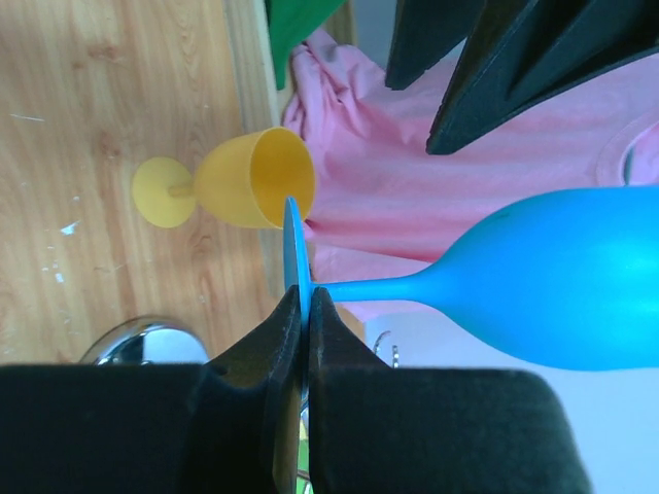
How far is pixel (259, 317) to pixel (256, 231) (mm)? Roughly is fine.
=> about 116 mm
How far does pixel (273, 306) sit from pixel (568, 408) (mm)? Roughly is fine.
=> about 484 mm
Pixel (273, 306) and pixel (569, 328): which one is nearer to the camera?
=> pixel (569, 328)
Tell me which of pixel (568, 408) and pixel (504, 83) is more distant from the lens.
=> pixel (568, 408)
